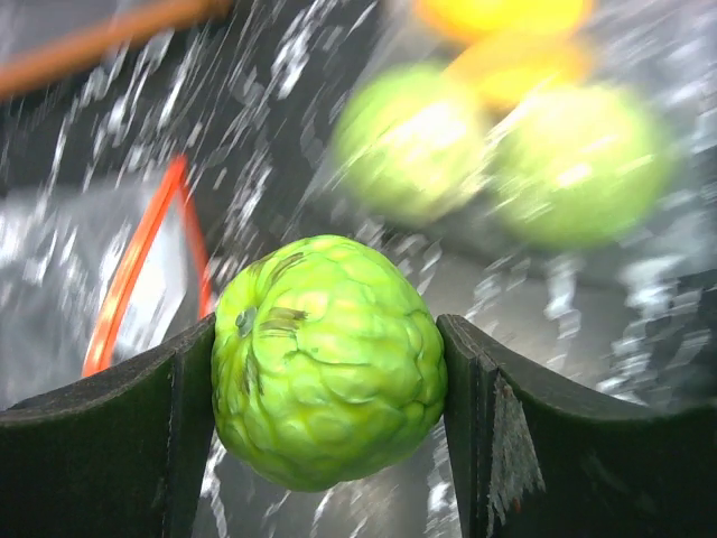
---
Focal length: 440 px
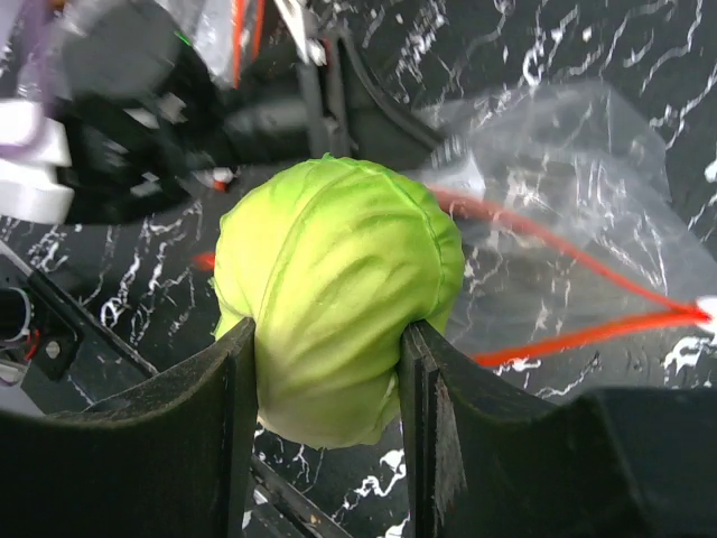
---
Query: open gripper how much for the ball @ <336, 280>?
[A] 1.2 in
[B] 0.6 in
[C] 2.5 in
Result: C
